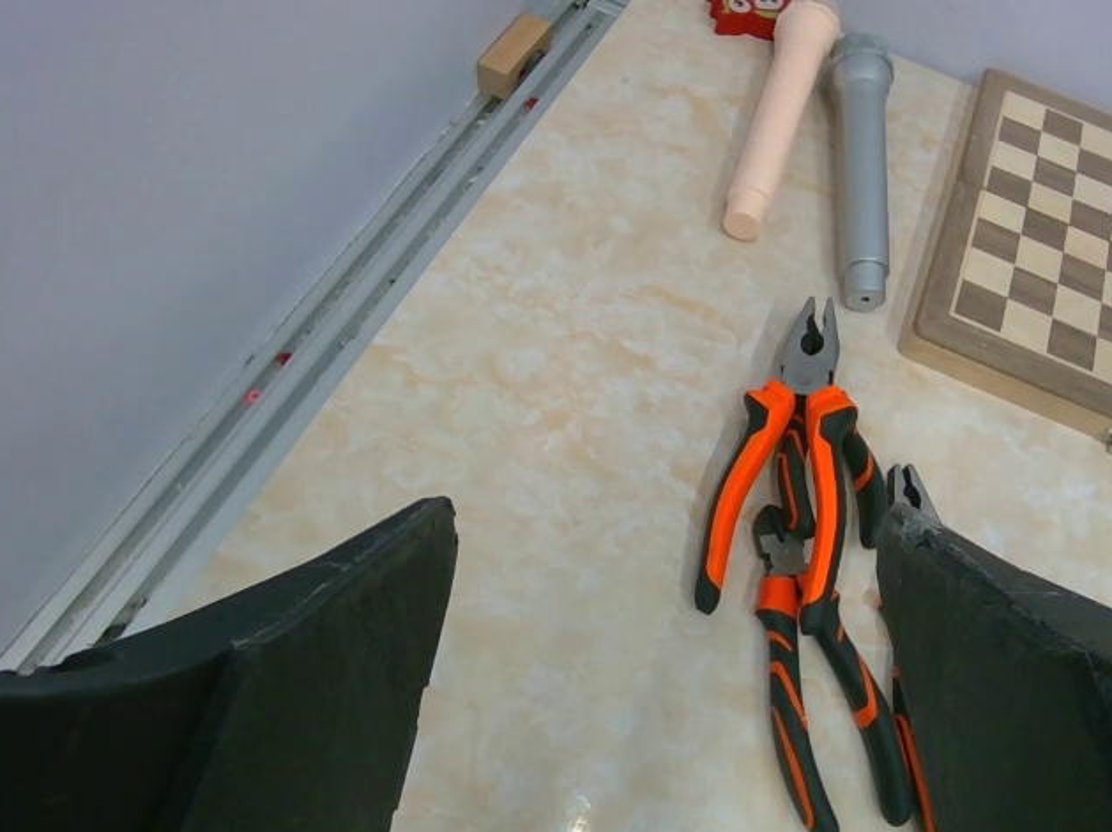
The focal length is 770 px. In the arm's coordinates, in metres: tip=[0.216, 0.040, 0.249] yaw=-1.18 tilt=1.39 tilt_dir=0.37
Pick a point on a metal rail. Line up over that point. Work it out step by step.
Metal rail: at (322, 338)
Spot straight below the gripper: (579, 716)
Offset right in the picture ≈ -0.168 m
Offset up in the picture ≈ 0.220 m
Picture right, in the arm's axes = (cos(yaw), sin(yaw)) = (cos(-1.18), sin(-1.18)) = (0.381, -0.925)
Picture up, in the arm's axes = (-sin(yaw), cos(yaw)) = (0.925, 0.381)
Move = offset right · picture right + offset up · picture up = -0.168 · (0.381, -0.925) + 0.220 · (0.925, 0.381) = (0.139, 0.239) m
Target = tip + move = (0.216, 0.040) + (0.139, 0.239) = (0.355, 0.279) m
Length of the move = √(0.139² + 0.239²) = 0.276 m
Lined up before moving (within 0.02 m)? 0.276 ≥ 0.02, so no
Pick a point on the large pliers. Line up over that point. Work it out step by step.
Large pliers: at (830, 472)
Spot straight below the gripper: (579, 716)
Offset right in the picture ≈ 0.118 m
Offset up in the picture ≈ 0.115 m
Picture right, in the arm's axes = (cos(yaw), sin(yaw)) = (cos(-1.18), sin(-1.18)) = (0.381, -0.925)
Picture up, in the arm's axes = (-sin(yaw), cos(yaw)) = (0.925, 0.381)
Move = offset right · picture right + offset up · picture up = 0.118 · (0.381, -0.925) + 0.115 · (0.925, 0.381) = (0.151, -0.065) m
Target = tip + move = (0.216, 0.040) + (0.151, -0.065) = (0.367, -0.025) m
Length of the move = √(0.151² + (-0.065)²) = 0.164 m
Lined up before moving (within 0.02 m)? 0.164 ≥ 0.02, so no
